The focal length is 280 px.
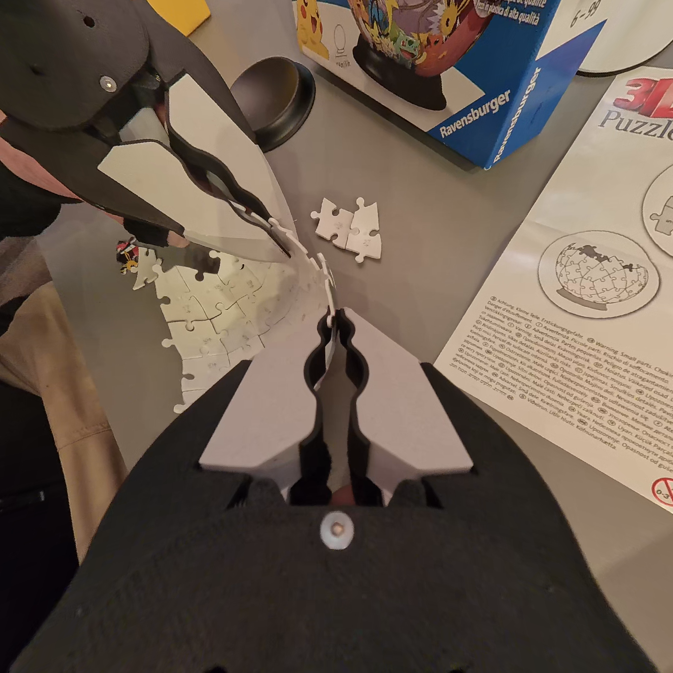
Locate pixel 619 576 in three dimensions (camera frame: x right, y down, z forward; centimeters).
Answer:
(12.4, 10.5, 12.4)

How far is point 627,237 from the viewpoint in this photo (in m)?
0.147

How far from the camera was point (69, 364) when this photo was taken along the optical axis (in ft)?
0.887

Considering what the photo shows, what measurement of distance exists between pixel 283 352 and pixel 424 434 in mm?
53

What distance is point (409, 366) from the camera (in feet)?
0.308

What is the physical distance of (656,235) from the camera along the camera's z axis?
143 millimetres

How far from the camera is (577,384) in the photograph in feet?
0.464

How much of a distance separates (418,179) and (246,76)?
0.188 meters

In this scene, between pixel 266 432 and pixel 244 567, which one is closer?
pixel 244 567

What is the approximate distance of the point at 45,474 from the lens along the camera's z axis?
220 millimetres

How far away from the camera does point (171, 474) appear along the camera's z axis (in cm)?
6.2

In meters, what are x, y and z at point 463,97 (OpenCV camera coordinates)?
(0.067, -0.126, 0.149)

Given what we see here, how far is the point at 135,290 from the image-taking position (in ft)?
0.844

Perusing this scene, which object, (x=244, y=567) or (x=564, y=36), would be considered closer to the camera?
(x=244, y=567)

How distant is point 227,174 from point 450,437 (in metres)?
0.160

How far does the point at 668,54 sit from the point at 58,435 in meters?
0.494

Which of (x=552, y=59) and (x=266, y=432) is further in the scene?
(x=552, y=59)
